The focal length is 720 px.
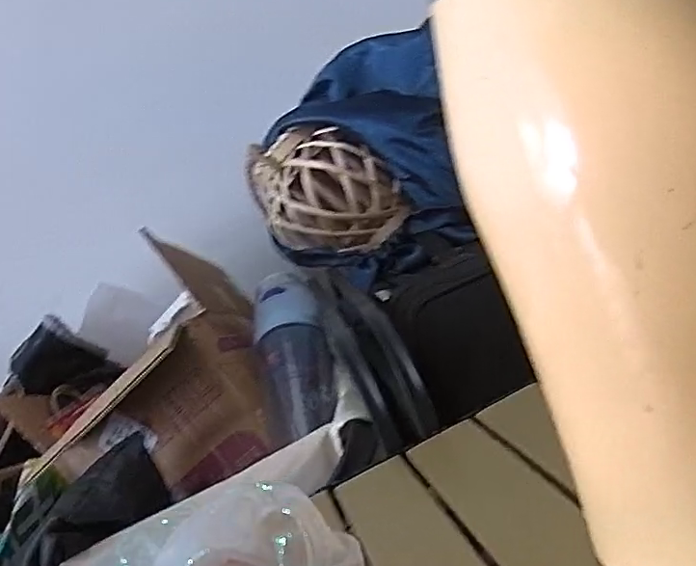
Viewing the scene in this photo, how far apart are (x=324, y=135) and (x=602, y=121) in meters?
0.736

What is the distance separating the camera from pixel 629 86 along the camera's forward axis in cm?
20.8

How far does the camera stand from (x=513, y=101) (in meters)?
0.231

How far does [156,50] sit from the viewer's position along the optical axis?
1.027 metres

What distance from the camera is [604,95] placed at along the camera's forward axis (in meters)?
0.211

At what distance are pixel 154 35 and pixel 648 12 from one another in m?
0.947

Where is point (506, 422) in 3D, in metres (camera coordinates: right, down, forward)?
(0.112, 0.093, 0.488)

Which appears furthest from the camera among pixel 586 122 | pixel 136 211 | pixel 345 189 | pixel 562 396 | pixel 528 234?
pixel 136 211

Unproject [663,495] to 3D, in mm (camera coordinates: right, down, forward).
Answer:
(119, 71, 239)

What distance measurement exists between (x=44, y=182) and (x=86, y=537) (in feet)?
2.101

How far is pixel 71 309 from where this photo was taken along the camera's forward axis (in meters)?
1.024

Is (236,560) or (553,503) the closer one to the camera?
(236,560)

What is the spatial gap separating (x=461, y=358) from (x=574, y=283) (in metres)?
0.472

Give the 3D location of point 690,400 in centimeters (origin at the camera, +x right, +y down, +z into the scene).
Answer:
(11.8, 3.3, 22.3)

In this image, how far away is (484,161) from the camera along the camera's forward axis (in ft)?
0.827

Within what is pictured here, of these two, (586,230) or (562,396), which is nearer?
(586,230)

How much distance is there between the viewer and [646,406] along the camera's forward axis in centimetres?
23.2

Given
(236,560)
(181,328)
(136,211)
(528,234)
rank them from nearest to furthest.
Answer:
(236,560) < (528,234) < (181,328) < (136,211)

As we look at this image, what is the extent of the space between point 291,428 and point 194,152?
21.83 inches

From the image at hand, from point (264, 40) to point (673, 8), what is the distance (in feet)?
3.022

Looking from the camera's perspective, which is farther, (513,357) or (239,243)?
(239,243)

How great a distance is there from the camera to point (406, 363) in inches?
20.73

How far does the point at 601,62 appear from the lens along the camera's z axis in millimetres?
210
